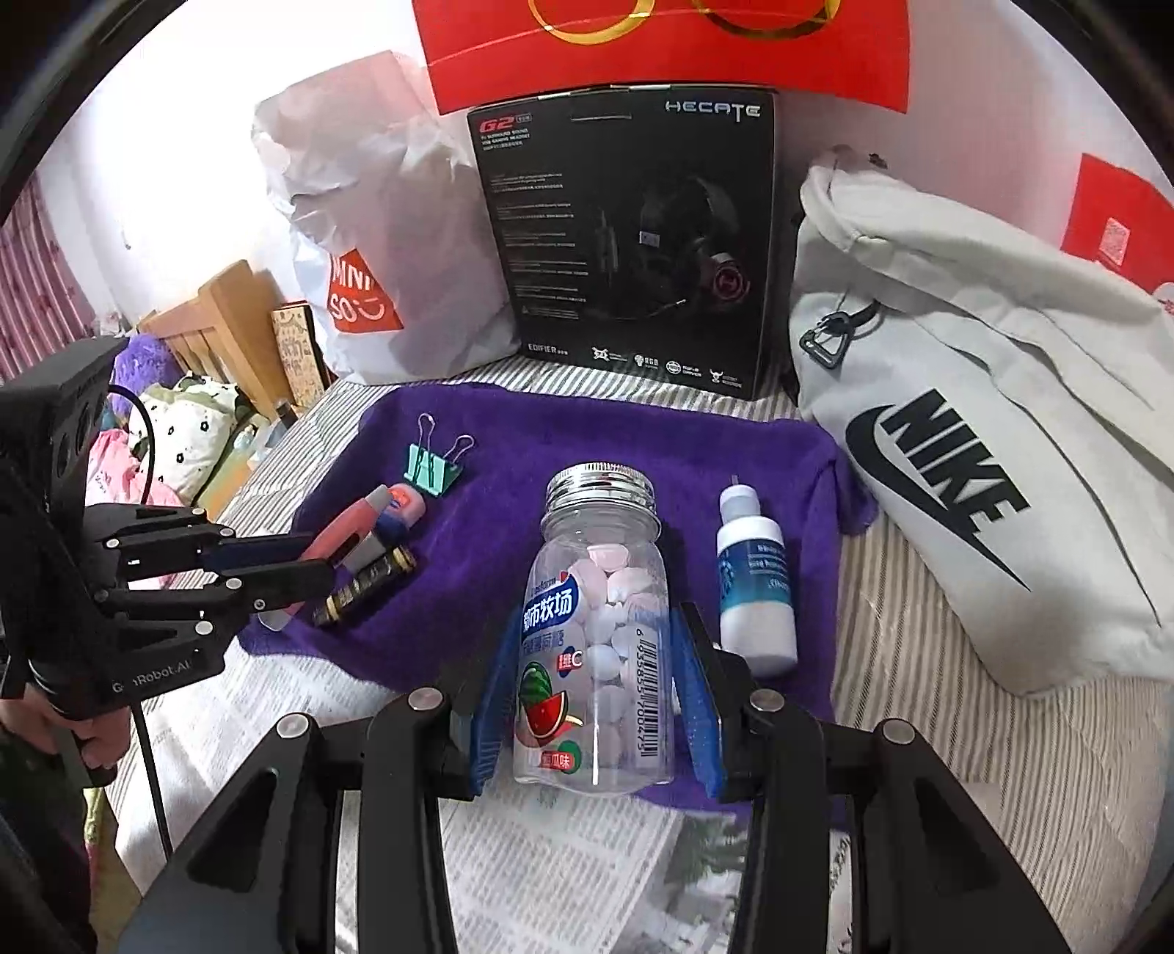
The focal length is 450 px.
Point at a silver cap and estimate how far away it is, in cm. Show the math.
Pixel: (601, 481)
Opposite edges: (546, 495), (654, 497)
Size in pixels = sqrt((654 - 546)^2 + (497 - 495)^2) = 108 px
True size ≈ 3.0 cm
Distance = focal length * true size / size in pixels = 450 * 3.0 / 108 = 12.5 cm
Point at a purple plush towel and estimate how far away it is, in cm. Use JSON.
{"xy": [478, 538], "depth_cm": 27.7}
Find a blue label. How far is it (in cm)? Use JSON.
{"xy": [752, 568], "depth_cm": 20.4}
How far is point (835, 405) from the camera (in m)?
0.257
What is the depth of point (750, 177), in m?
0.206
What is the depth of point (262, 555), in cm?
16.1
